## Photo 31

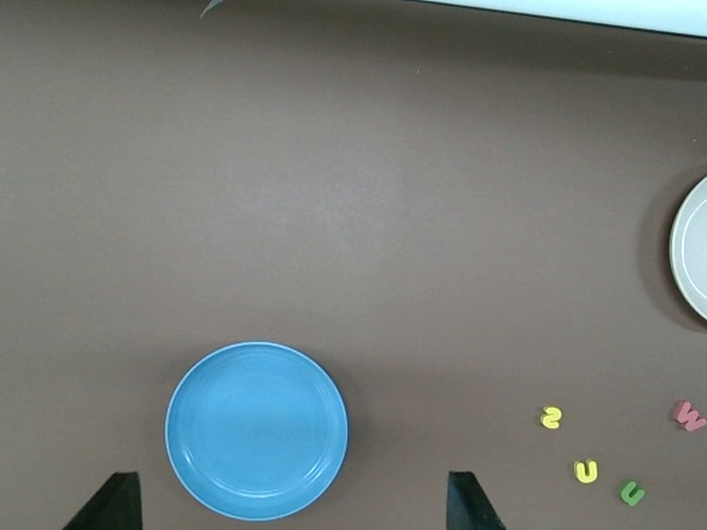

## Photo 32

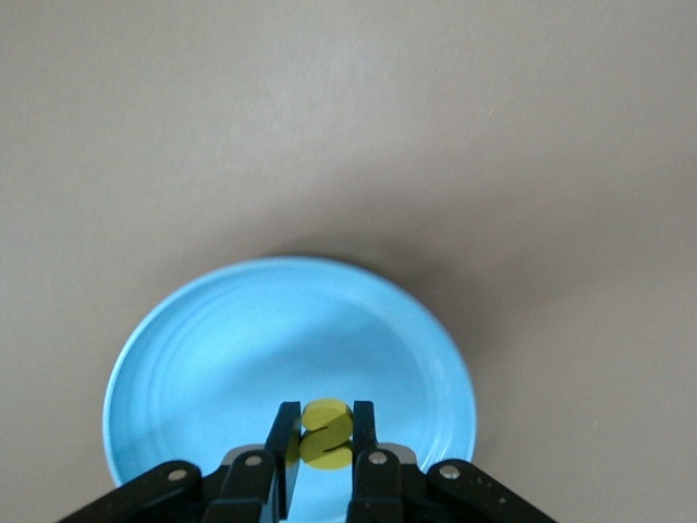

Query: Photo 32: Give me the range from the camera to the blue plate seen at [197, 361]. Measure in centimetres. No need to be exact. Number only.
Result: 23
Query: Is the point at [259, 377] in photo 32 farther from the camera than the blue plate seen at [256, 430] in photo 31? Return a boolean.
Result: false
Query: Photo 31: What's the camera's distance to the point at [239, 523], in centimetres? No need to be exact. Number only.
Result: 58
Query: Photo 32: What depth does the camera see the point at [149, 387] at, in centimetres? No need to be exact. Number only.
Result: 23
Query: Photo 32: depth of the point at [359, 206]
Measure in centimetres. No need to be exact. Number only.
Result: 22
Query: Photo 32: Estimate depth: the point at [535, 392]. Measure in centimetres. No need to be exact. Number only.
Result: 25
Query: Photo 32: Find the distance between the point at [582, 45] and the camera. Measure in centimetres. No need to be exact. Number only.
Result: 21
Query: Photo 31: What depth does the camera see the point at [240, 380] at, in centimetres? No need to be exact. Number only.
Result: 57
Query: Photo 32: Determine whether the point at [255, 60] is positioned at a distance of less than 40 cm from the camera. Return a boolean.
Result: true
